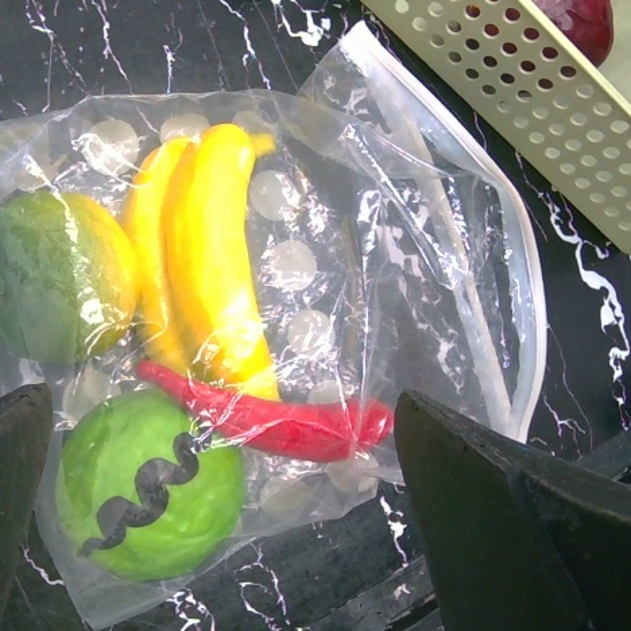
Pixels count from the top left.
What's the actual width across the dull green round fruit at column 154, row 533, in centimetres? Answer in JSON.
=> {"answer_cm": 7.4}
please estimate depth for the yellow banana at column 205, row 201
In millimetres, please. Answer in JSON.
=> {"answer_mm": 251}
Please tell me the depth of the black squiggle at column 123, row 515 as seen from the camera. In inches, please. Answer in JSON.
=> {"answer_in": 8.7}
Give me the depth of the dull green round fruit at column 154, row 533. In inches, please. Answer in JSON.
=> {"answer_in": 8.7}
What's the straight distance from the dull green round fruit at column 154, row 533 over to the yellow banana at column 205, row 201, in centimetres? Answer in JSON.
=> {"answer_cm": 13.7}
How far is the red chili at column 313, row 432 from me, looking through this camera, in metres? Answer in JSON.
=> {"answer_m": 0.257}
